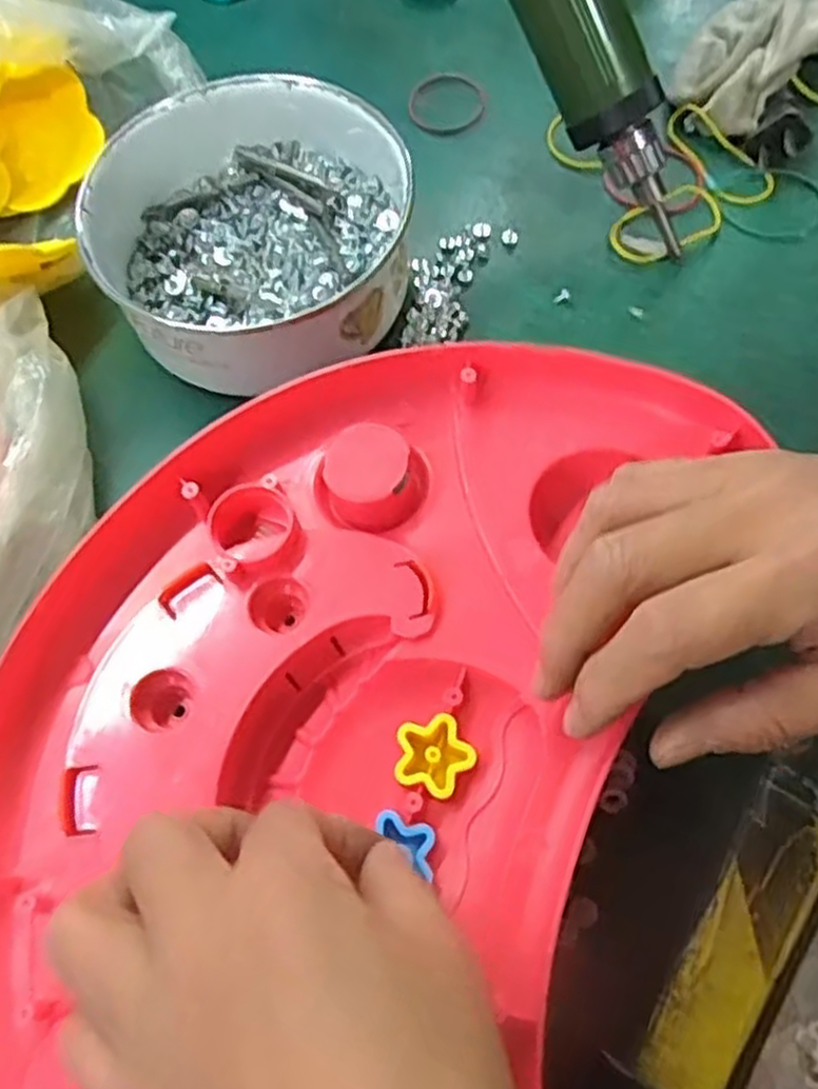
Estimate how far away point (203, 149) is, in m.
0.345
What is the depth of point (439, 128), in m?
0.439
